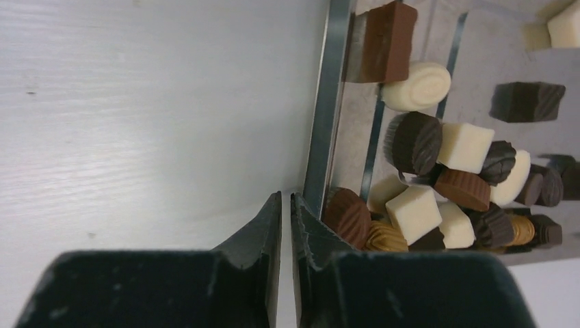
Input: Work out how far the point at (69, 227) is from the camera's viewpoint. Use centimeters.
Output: 13.0 cm
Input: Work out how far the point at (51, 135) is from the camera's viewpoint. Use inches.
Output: 4.7 in
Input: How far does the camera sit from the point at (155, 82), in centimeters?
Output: 12.6 cm
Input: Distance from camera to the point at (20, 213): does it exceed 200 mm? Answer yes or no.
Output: no
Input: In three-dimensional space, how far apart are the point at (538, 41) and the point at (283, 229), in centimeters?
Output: 20.1 cm
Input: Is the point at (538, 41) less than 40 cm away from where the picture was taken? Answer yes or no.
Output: yes
